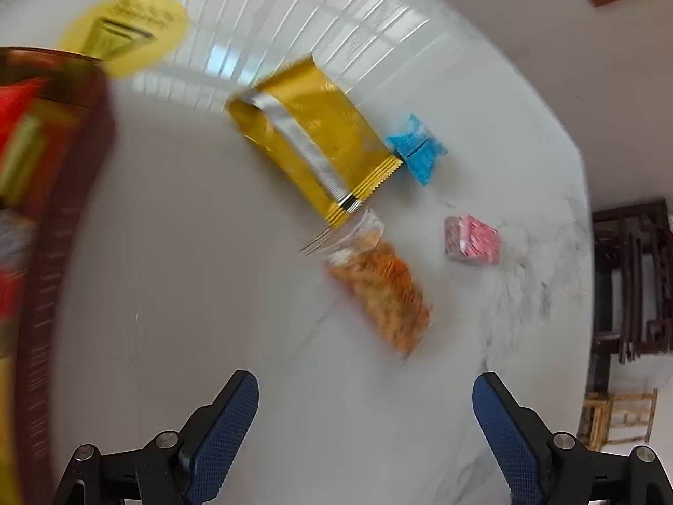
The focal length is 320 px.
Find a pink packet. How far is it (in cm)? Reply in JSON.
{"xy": [470, 240], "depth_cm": 23.2}
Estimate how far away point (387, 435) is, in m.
0.203
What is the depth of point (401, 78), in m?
0.242
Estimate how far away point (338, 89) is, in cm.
17.6
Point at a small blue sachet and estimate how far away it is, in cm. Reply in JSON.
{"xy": [417, 149], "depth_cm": 21.4}
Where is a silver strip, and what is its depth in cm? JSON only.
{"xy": [296, 137], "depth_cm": 16.4}
